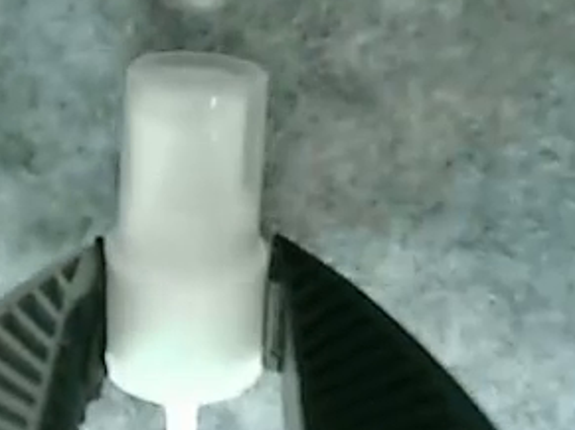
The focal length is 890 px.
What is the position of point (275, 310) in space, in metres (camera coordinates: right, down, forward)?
(-0.002, 0.013, 0.123)

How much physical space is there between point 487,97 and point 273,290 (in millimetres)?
40

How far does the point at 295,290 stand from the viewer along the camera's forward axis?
0.387 ft

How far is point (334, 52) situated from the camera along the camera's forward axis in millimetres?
121

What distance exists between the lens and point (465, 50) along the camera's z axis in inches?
4.79

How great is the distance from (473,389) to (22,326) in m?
0.08

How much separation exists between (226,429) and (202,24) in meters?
0.07

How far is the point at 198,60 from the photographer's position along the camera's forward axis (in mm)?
115

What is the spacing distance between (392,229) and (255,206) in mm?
23

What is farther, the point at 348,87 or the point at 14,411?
the point at 348,87

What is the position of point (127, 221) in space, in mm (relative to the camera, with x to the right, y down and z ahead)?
(-21, 1, 118)

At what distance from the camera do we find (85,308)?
0.11 meters

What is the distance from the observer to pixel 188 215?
11.5 cm

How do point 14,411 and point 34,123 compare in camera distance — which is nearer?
point 14,411

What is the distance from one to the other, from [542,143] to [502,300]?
1.04 inches

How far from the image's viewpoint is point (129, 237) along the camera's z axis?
0.12 metres

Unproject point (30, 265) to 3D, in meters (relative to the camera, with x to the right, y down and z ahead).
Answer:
(-0.038, 0.008, 0.132)

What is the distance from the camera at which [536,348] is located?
145mm

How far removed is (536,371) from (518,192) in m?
0.03

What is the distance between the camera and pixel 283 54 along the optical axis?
12.0 cm
